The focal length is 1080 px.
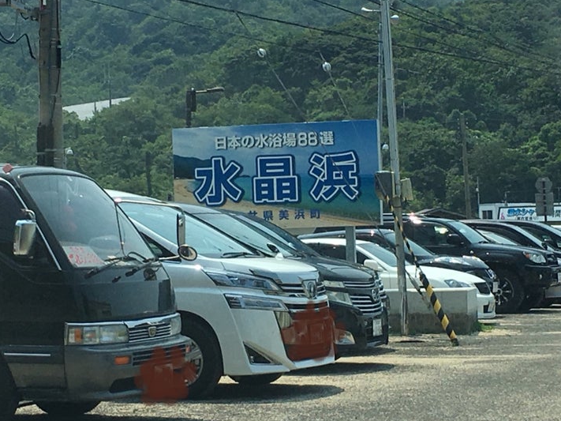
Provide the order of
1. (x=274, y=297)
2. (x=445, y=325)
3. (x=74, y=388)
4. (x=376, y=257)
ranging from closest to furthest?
(x=74, y=388)
(x=274, y=297)
(x=445, y=325)
(x=376, y=257)

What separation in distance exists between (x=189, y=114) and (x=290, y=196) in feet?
44.1

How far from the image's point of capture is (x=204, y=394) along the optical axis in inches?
391

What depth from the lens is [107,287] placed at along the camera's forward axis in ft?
26.2

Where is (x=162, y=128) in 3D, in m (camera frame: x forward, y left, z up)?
(67.02, 7.28, 5.08)

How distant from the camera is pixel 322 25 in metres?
64.4

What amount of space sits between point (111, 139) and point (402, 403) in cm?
5797

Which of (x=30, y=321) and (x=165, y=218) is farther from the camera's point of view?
(x=165, y=218)

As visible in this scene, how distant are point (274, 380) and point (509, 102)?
66.8 metres

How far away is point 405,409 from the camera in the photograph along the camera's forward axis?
9161 mm

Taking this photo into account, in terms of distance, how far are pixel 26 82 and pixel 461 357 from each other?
5154cm

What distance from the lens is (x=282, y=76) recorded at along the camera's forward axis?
65.5 metres

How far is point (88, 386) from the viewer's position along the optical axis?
7.72m

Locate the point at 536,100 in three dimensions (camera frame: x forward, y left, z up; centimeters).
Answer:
(7521, -1779, 761)

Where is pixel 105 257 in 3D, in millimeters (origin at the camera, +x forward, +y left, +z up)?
(8242, 1336, -361)

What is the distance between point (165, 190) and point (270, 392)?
4341 cm

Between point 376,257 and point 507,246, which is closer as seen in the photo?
point 376,257

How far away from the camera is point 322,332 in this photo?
10499mm

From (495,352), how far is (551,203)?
24964mm

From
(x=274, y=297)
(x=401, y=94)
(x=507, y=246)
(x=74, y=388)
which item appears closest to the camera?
(x=74, y=388)

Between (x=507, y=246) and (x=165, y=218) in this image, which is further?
(x=507, y=246)

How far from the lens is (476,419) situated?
859cm

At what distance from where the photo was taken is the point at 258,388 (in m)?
11.1
